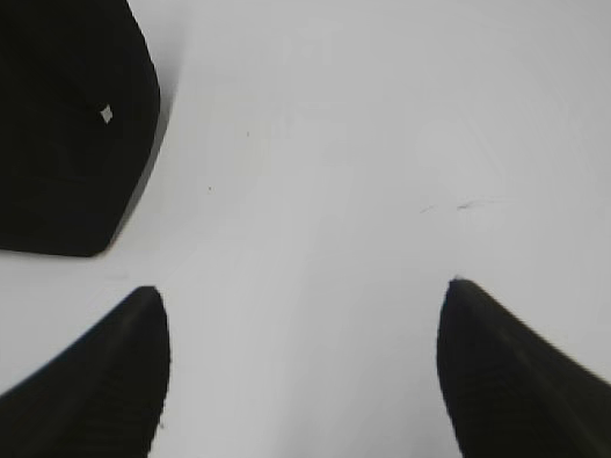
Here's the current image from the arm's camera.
Q: Range to the point at (102,427) (centimeters)? Format: JSON
A: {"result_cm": 8.7}
Q: Check whether the distance from the camera to the point at (596,373) is below 55 cm. Format: JSON
A: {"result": true}
Q: From the camera, how far is the bag at (43,93) (centimeters)? Format: JSON
A: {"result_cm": 31.8}
Q: Work out how far the point at (119,115) is from the camera's viewpoint. Report lengths in centimeters. Format: JSON
A: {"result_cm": 37.6}
